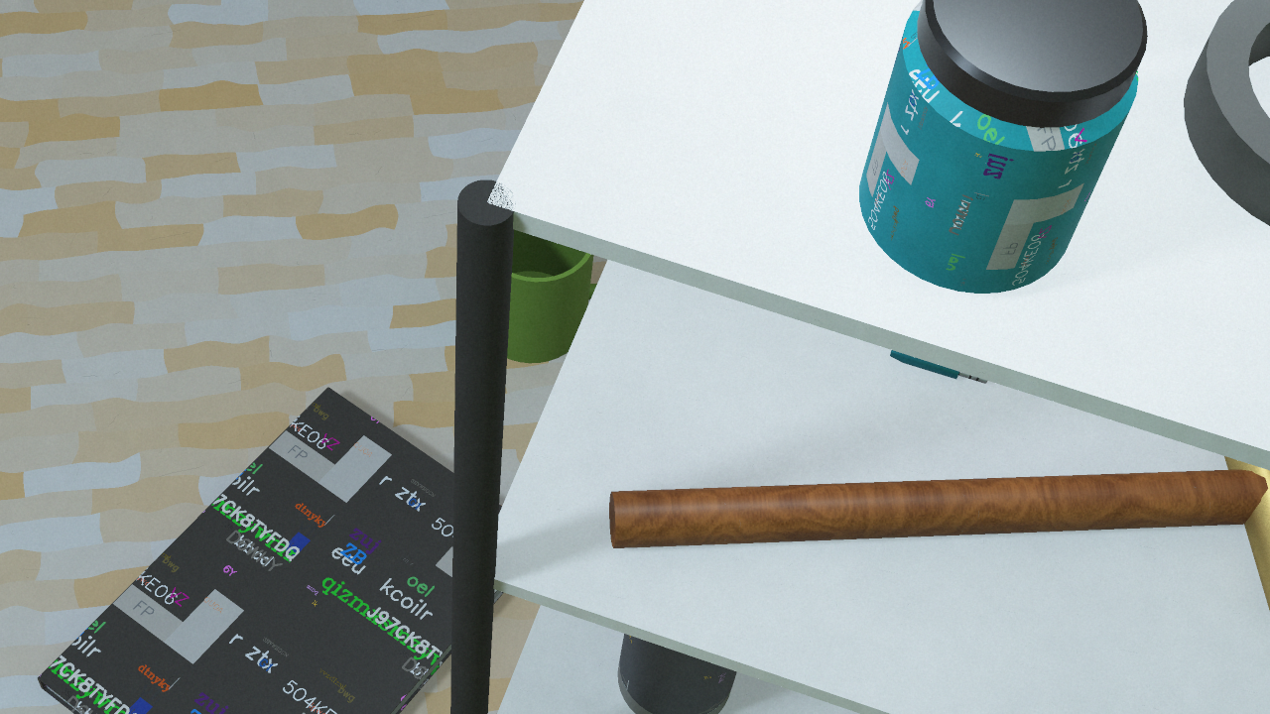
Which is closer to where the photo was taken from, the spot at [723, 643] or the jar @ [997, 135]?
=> jar @ [997, 135]
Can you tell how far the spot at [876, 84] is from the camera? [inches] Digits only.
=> 26.1
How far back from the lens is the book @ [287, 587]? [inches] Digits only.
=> 43.6
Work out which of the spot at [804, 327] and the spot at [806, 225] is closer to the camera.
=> spot at [806, 225]
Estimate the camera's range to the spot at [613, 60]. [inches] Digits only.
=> 25.9
